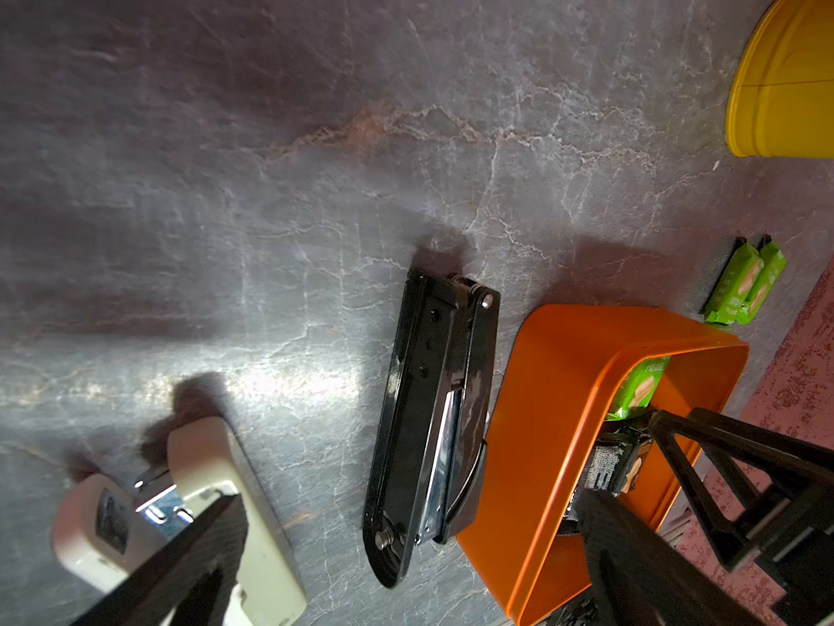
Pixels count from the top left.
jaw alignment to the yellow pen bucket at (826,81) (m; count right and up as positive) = [0.229, 0.107]
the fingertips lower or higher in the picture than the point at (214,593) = higher
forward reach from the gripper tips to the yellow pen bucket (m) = 0.164
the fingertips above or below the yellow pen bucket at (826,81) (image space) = below
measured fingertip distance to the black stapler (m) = 0.062
